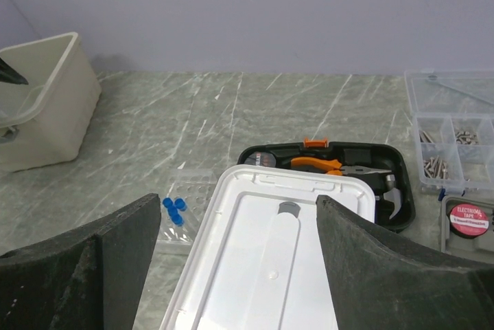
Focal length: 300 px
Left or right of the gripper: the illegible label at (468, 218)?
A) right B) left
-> A)
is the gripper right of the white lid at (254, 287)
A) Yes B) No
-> B)
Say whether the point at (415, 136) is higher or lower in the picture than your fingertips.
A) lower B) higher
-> B)
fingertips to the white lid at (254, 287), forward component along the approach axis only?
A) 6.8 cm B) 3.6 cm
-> B)
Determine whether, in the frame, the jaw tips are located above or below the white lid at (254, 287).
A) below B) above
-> B)
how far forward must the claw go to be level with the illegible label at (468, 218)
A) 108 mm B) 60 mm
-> A)
